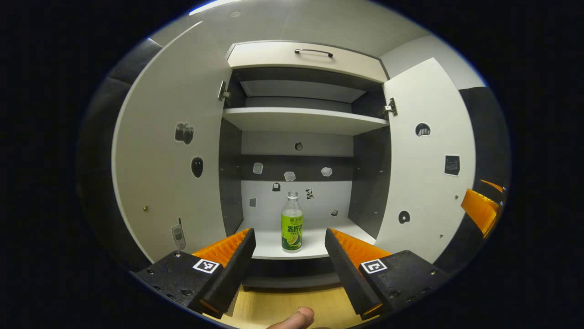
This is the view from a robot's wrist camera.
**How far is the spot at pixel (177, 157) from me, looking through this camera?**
Close to 6.4 inches.

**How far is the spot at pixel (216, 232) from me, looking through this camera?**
Close to 10.9 inches.

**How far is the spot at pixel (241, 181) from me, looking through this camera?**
Close to 23.2 inches.

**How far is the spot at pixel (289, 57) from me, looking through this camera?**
Close to 11.8 inches.

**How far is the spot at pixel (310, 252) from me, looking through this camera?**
Close to 14.8 inches.

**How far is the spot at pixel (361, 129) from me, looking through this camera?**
Close to 18.9 inches.

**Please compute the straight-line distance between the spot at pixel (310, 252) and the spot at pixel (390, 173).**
About 14.2 inches, straight-line.

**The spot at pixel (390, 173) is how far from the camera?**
Maybe 14.1 inches.

